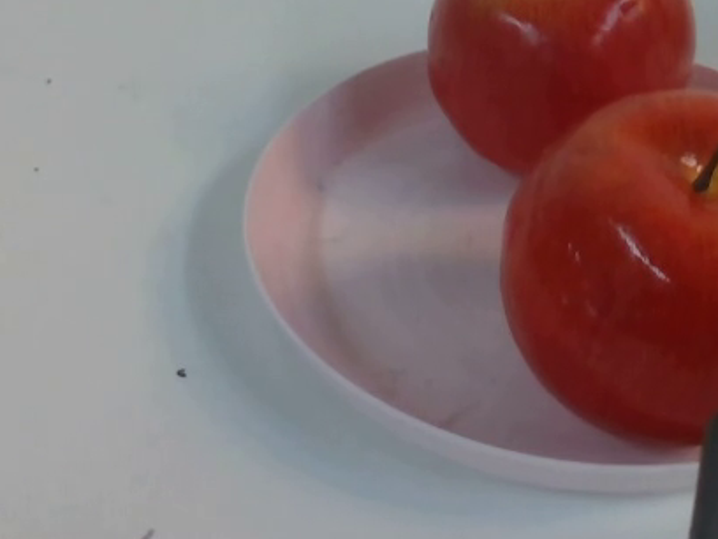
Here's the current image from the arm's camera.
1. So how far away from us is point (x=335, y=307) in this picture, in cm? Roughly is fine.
It's 30 centimeters away.
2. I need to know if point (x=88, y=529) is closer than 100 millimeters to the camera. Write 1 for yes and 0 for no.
0
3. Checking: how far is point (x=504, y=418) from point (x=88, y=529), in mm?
Roughly 104 millimeters in a straight line.
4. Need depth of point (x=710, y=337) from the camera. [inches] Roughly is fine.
I'd say 9 inches.
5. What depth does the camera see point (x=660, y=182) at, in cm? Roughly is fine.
The camera is 22 centimeters from point (x=660, y=182).
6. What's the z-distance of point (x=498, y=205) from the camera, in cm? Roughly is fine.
Maybe 33 centimeters.
